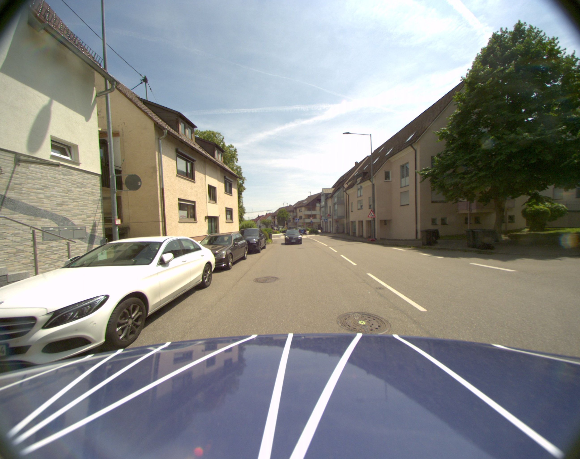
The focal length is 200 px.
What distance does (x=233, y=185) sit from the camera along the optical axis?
2127 centimetres

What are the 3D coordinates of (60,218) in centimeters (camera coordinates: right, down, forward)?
(-661, -37, 585)

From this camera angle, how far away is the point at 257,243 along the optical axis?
13.7m

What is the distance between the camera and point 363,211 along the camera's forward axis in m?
26.0

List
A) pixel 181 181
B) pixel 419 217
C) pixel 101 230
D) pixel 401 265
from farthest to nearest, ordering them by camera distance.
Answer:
pixel 419 217 > pixel 181 181 > pixel 401 265 > pixel 101 230

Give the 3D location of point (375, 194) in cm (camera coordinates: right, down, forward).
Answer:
(936, -409, 2263)

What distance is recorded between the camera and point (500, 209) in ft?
48.1

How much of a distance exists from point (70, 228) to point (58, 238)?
16.2 inches

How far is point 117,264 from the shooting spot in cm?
450

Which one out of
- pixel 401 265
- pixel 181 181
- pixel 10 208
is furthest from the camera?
pixel 181 181

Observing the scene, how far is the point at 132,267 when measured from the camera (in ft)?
15.0

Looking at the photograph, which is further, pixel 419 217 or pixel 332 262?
pixel 419 217

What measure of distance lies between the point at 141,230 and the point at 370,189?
22.1m

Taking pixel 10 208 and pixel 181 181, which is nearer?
pixel 10 208

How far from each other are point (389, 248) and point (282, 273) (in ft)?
32.8

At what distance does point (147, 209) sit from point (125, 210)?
1.23 m

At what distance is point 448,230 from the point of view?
59.4ft

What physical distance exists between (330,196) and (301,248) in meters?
28.9

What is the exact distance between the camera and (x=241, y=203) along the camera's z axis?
32911 mm

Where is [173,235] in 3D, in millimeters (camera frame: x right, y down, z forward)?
(-6611, 196, 11447)

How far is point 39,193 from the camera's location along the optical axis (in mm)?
5355

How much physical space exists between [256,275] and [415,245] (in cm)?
1230

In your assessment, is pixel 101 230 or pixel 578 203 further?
pixel 578 203
